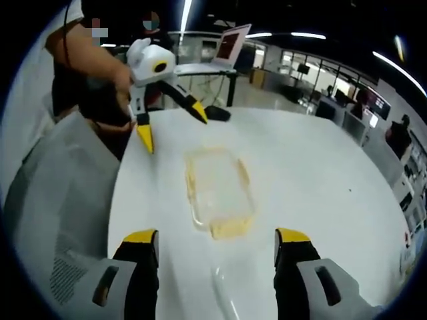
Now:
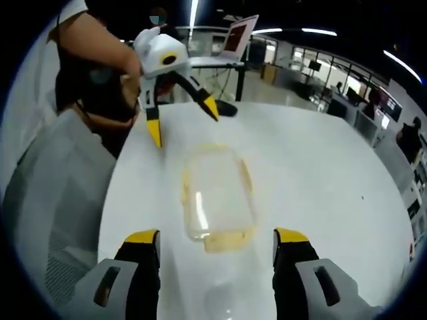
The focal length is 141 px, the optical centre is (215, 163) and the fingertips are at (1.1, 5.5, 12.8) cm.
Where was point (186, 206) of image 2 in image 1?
[193, 199]
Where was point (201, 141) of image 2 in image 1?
[199, 144]
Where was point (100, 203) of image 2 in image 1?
[107, 205]
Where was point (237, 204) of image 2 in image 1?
[237, 197]
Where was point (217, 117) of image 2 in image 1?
[206, 121]
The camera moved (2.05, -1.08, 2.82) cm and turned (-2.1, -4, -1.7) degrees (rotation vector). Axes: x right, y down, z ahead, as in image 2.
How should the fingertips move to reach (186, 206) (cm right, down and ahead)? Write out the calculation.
Match in image 1: (193, 199)
Lens distortion: small
Without the rotation = (193, 199) rotated by (2.1, 4, 1.7) degrees = (202, 193)
Disparity in x = 202 - 186 = 16 px
Pixels from centre = 202 - 215 = -13 px
Depth = (focal length * move right - pixels from centre * move ahead) / disparity = (141 * 2.05 - (-13) * 2.82) / 16 = (289.05 - (-36.66)) / 16 = 325.71 / 16 = 20.4 cm
Right of the camera ~ -4.5 cm
Down from the camera ~ 6.4 cm
Offset = (right, down, depth) - fingertips = (-4.5, 6.4, 20.4) - (1.1, 5.5, 12.8) = (-5.6, 0.9, 7.6) cm
Between the fingers? no
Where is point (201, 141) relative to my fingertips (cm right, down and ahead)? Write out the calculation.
Match in image 1: (199, 144)
Lens distortion: small
Without the rotation = (199, 144) rotated by (2.1, 4, 1.7) degrees = (209, 139)
Disparity in x = 209 - 201 = 8 px, too small to triangulate
Depth ~ 31.9 cm
Right of the camera = (x - centre x) * depth / focal length = (201 - 215) * 31.9 / 141 = -3.2 cm
Down from the camera = (y - centre y) * depth / focal length = (141 - 163) * 31.9 / 141 = -5.0 cm
Offset = (right, down, depth) - fingertips = (-3.2, -5.0, 31.9) - (1.1, 5.5, 12.8) = (-4.3, -10.5, 19.1) cm
Between the fingers? no
